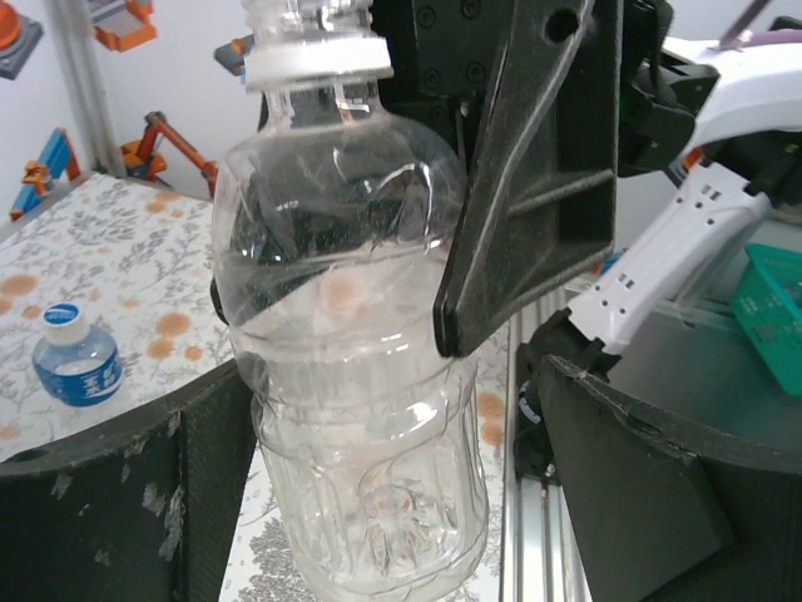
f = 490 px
**If the right side of the image is trimmed away right up to the gripper, is the white cap at pixel (65, 322) removed?**
no

**Suppose a sheet of paper hides the photo's left half. Would most of the bottle at pixel (77, 358) be hidden?**
yes

